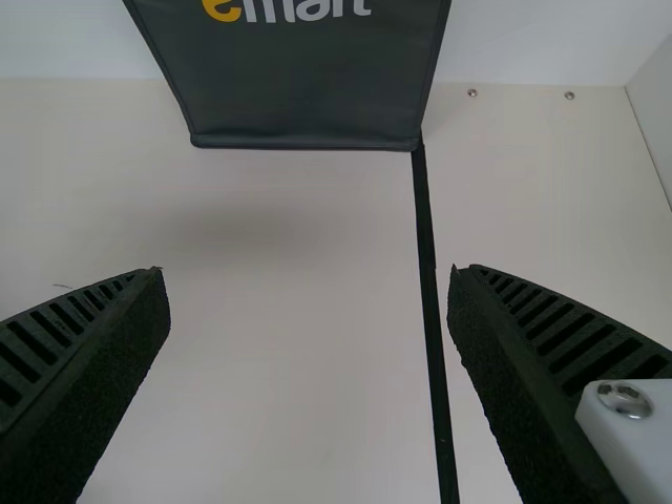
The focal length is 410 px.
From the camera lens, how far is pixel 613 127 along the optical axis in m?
0.555

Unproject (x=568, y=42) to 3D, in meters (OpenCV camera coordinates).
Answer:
(0.301, -0.272, 0.530)

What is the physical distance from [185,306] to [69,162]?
0.860 feet

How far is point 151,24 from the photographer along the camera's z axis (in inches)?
15.15

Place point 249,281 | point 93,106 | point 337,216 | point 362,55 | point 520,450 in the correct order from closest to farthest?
point 520,450
point 362,55
point 249,281
point 337,216
point 93,106

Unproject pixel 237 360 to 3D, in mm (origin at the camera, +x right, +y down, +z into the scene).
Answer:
(-101, 111, 420)

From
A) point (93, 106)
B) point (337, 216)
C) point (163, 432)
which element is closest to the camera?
point (163, 432)

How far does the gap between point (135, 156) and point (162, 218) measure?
0.105m

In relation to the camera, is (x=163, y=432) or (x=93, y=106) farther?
(x=93, y=106)

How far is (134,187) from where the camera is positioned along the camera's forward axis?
0.509 meters

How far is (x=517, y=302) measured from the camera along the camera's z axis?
9.4cm

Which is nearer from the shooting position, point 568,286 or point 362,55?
point 362,55

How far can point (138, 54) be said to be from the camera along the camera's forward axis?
1.818ft

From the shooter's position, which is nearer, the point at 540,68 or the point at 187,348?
the point at 187,348

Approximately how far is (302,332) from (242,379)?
77 millimetres

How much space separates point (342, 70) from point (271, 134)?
13.4 centimetres

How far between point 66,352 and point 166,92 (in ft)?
1.923

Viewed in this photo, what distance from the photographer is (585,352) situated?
7.7 cm

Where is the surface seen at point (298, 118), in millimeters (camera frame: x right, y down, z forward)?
(-46, -161, 498)

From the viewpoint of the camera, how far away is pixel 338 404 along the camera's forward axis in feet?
1.320

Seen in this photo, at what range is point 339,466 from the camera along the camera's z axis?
37.9cm

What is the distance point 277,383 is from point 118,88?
47.2 centimetres

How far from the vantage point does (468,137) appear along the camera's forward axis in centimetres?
54.7
